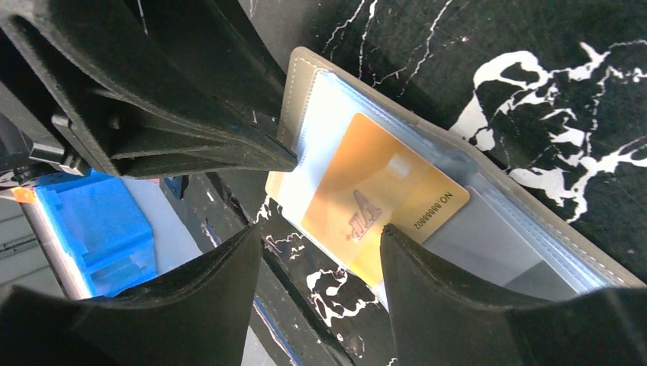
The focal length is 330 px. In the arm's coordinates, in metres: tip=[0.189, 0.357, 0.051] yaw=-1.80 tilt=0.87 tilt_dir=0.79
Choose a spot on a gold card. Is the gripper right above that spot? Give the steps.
Gold card: pixel (383, 187)
Where the gripper would land: (348, 212)
Offset right in the picture ≈ 0.019 m
Offset up in the picture ≈ 0.021 m
Picture right, in the arm's axes = (cos(yaw), sin(yaw)) = (cos(-1.80), sin(-1.80)) = (-0.227, -0.974)
Picture up, in the arm's axes = (-sin(yaw), cos(yaw)) = (0.974, -0.227)
Move = offset right × picture right + offset up × picture up = 0.019 × (-0.227, -0.974) + 0.021 × (0.974, -0.227) = (0.016, -0.023) m
Target = tip + move = (0.189, 0.357) + (0.016, -0.023) = (0.205, 0.334) m
Distance to move = √(0.016² + (-0.023)²) = 0.028 m
Lined up (within 0.02 m)? 0.028 ≥ 0.02, so no
